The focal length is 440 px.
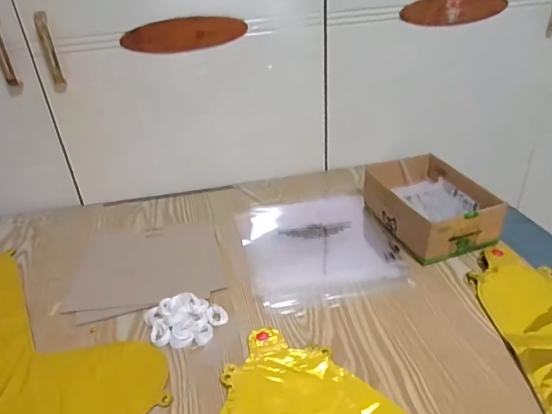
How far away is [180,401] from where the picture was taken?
444 millimetres

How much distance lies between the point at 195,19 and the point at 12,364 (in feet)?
1.797

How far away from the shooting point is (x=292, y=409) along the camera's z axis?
1.399ft

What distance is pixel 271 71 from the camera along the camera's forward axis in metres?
0.786

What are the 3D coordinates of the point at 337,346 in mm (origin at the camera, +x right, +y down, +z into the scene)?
(69, 157, 494)

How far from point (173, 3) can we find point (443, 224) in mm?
545

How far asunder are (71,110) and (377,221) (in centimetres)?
52.7

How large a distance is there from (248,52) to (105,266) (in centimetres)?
42.2

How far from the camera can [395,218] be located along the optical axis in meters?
0.644

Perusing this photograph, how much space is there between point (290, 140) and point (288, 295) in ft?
1.219

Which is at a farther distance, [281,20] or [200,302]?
[281,20]

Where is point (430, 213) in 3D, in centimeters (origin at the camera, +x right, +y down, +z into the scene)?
(23.3, 1.0, 66.3)

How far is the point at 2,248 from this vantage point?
0.692m

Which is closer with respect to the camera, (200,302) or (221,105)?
(200,302)

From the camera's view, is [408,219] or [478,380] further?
[408,219]

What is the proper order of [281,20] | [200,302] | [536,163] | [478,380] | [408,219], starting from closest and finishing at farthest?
[478,380] < [200,302] < [408,219] < [281,20] < [536,163]

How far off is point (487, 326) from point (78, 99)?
676 mm

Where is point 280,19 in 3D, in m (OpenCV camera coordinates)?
(0.008, -0.320, 0.751)

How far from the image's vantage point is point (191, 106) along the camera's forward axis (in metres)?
0.770

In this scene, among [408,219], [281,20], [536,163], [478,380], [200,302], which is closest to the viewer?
[478,380]

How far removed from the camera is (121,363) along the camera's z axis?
1.611 feet

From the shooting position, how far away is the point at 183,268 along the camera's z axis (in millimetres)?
631

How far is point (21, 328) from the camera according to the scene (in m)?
0.543
